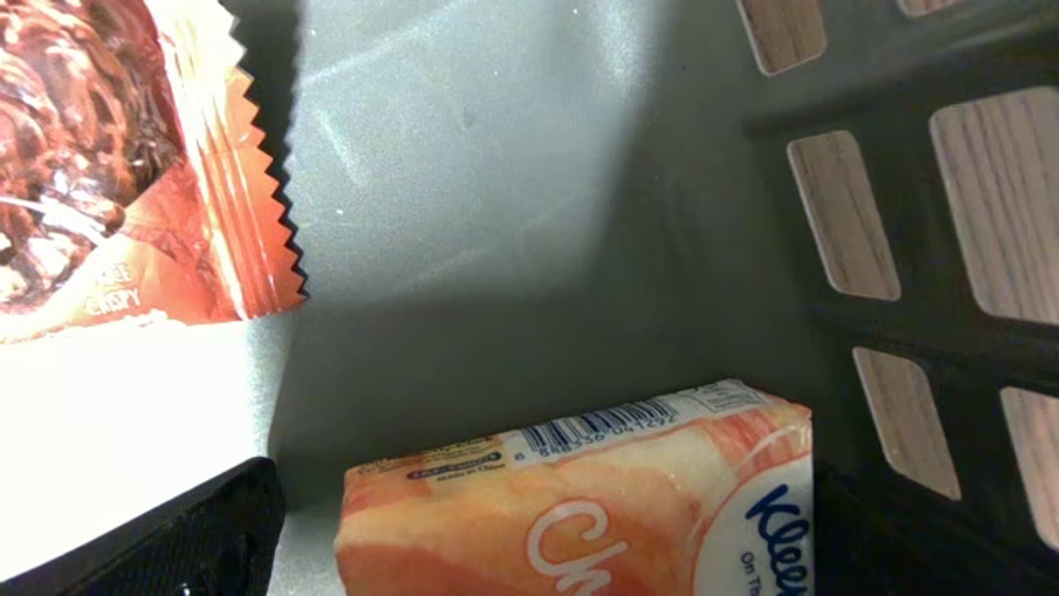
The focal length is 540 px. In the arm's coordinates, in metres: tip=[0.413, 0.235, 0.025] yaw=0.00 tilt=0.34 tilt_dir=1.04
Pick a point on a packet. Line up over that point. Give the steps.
Packet: at (641, 499)
Spot straight below the gripper: (528, 488)
Gap right in the picture ~ 0.014 m
Gap up in the picture ~ 0.008 m (as if seen from straight overhead; perspective puts the point's pixel below the landing spot)
Picture right, in the arm's axes = (cos(yaw), sin(yaw)) = (cos(0.00), sin(0.00)) = (1.000, 0.000)
Picture up, in the arm's axes = (-sin(yaw), cos(yaw)) = (0.000, 1.000)
Move = gap right * picture right + gap up * picture up = 0.014 * (1.000, 0.000) + 0.008 * (0.000, 1.000) = (0.014, 0.008) m
Target = tip + move = (0.413, 0.235) + (0.014, 0.008) = (0.427, 0.243) m
Length of the move = sqrt(0.014**2 + 0.008**2) = 0.016 m
Already lined up (within 0.02 m)? 0.016 < 0.02, so yes
